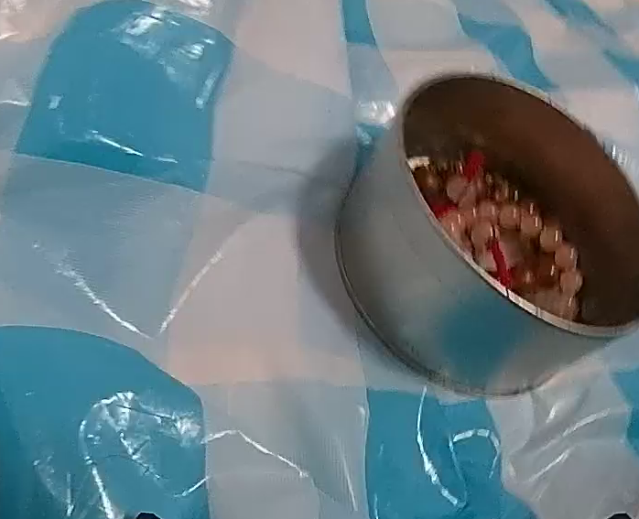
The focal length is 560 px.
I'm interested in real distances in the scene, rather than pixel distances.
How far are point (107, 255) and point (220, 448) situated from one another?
0.192ft

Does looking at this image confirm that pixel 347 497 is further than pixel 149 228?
No

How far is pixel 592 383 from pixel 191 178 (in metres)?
0.149

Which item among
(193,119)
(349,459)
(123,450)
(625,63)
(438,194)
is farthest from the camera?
(625,63)

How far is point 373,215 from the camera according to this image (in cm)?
15.7

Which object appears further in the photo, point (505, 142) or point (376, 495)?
point (505, 142)

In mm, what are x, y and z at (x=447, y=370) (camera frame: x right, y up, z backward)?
(38, -32, -162)

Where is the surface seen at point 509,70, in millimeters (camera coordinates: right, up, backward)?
(95, 102, -273)

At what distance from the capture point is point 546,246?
18.8 cm

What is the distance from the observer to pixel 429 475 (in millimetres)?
144

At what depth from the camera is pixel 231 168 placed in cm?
16.8

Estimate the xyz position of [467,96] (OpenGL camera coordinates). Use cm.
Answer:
(4.9, 5.7, -18.3)

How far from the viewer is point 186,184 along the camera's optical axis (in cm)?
15.8

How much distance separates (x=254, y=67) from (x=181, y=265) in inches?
2.77

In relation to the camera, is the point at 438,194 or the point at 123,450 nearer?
the point at 123,450

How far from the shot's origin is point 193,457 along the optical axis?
0.401 feet

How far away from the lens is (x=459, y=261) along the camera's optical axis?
0.434 ft

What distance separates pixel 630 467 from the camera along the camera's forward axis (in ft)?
0.534

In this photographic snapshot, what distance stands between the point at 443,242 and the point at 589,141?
9.4cm

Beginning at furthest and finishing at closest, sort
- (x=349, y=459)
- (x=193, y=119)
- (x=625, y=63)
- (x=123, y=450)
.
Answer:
(x=625, y=63) → (x=193, y=119) → (x=349, y=459) → (x=123, y=450)

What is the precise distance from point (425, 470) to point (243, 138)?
0.367 feet

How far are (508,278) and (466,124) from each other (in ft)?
0.188

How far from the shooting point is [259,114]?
6.94 inches
